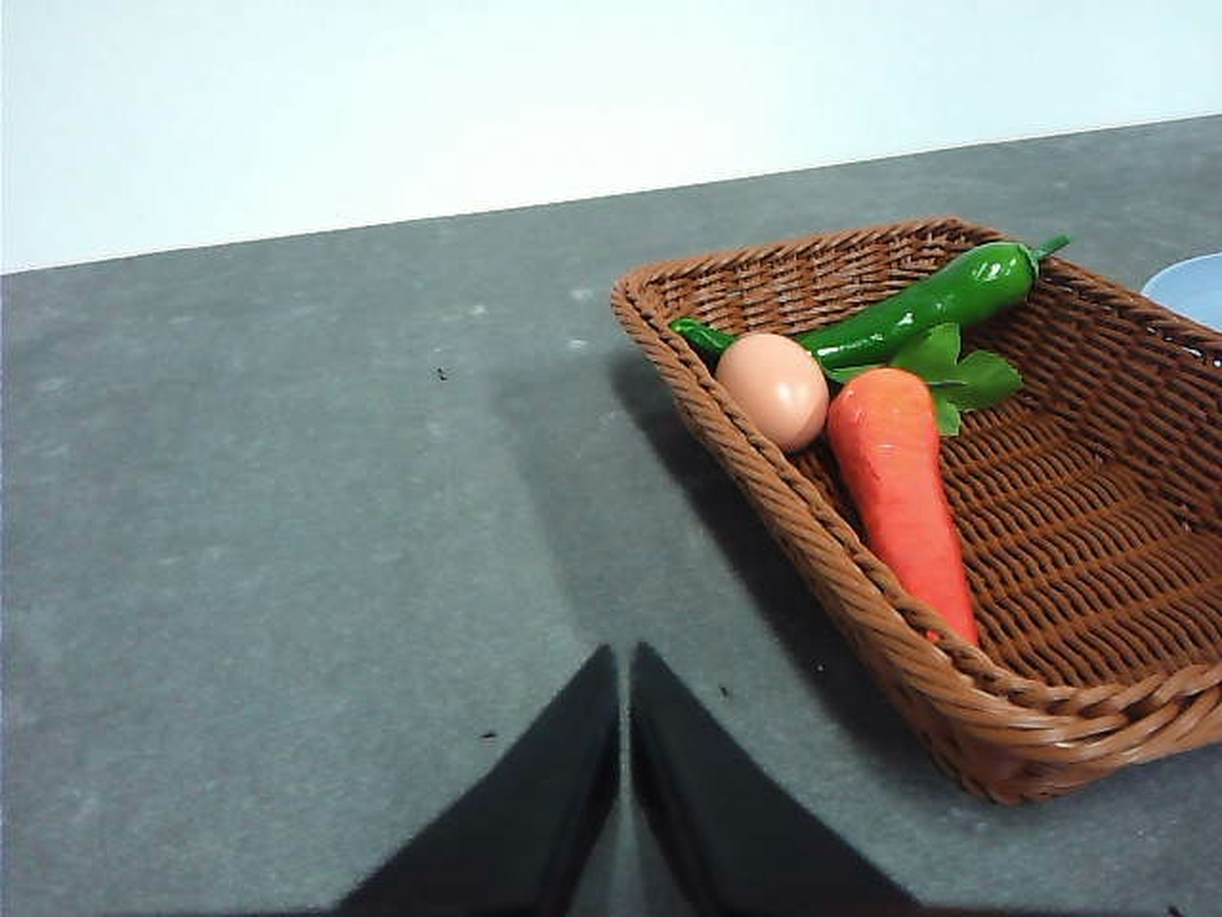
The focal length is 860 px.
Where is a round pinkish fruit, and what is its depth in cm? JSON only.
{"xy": [772, 388], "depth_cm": 34.4}
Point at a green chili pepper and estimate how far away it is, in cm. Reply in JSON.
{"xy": [919, 308], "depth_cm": 39.1}
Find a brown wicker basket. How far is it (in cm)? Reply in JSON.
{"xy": [1070, 671], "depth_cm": 25.7}
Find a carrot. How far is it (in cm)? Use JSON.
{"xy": [905, 497], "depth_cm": 28.3}
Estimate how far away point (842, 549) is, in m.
0.227
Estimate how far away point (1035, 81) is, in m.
0.777
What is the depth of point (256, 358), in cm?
50.2
